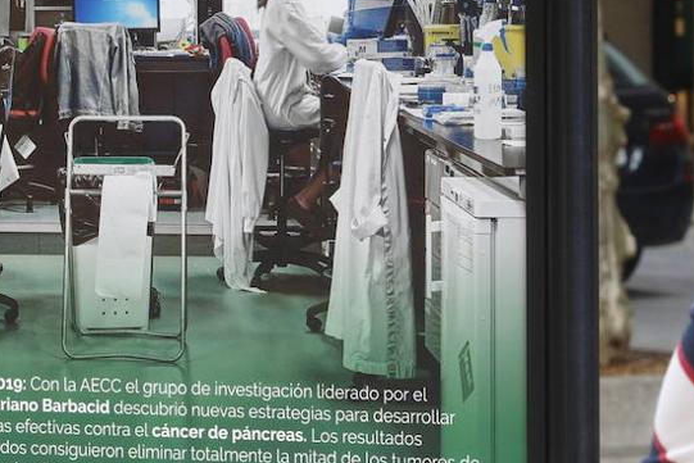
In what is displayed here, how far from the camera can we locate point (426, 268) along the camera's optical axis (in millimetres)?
3296

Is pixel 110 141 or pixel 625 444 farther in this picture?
pixel 625 444

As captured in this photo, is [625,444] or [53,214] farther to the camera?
[625,444]

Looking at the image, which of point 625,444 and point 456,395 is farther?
point 625,444

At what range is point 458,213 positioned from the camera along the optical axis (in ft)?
10.8

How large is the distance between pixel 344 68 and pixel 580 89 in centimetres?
35

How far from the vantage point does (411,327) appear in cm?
330

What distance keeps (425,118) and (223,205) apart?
328mm

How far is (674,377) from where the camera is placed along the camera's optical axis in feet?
6.76

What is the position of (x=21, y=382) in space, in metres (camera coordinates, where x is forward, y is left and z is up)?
(3.45, 0.48, -0.22)

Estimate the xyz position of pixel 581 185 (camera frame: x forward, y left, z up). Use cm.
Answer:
(323, -32, 6)

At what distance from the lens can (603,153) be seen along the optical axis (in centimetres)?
1093

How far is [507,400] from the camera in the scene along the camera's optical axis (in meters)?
3.27

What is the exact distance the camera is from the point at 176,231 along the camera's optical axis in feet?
11.2

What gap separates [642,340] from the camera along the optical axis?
13123 mm

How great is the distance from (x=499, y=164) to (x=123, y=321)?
1.98 feet

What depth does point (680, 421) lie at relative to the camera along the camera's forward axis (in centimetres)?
204

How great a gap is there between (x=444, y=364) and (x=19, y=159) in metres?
0.71

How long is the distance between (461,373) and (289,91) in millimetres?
474

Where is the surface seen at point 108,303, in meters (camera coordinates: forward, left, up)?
(3.44, 0.35, -0.11)

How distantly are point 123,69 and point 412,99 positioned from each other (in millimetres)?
435
